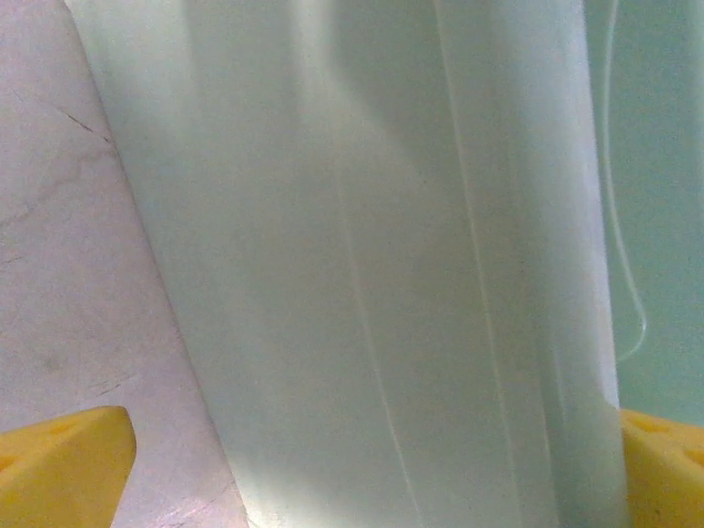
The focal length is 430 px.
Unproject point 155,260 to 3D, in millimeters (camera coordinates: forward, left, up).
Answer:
(201, 89, 2)

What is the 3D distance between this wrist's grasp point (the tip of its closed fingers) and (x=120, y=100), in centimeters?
15.5

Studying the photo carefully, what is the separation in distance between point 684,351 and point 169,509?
0.300 meters

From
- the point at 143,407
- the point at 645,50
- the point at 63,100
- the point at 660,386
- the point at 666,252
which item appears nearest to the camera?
the point at 63,100

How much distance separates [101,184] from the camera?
187mm

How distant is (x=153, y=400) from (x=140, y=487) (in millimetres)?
39

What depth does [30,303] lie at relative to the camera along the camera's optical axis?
0.552 ft

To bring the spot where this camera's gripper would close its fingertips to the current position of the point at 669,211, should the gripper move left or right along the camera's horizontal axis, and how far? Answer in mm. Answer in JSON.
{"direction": "right", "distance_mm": 180}

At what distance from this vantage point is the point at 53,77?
6.85 inches

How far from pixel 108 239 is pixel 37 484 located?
0.468ft

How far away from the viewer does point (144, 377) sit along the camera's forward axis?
0.199 metres

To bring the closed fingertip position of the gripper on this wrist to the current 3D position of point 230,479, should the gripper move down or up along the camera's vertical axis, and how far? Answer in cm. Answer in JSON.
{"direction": "down", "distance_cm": 8.0}

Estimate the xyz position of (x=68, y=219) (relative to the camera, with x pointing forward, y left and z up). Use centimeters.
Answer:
(17.8, 11.5, 1.9)

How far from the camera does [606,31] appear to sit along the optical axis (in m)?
0.229

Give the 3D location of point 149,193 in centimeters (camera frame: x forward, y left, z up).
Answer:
(18.0, 8.2, 3.0)

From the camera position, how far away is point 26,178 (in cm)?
16.8

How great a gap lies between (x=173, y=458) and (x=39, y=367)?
0.248ft

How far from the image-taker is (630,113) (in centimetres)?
23.5

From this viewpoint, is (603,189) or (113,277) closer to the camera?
(113,277)

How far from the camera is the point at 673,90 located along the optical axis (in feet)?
0.726

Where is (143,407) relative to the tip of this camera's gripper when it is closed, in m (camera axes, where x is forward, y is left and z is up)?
(0.106, 0.095, -0.031)

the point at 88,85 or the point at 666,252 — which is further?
the point at 666,252

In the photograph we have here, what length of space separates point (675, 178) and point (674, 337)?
0.313ft

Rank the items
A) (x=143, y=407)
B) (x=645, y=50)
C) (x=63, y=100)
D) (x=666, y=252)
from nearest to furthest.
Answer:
1. (x=63, y=100)
2. (x=143, y=407)
3. (x=645, y=50)
4. (x=666, y=252)

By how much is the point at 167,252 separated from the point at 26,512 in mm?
135

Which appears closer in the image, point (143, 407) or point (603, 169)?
point (143, 407)

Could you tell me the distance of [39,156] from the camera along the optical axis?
0.171m
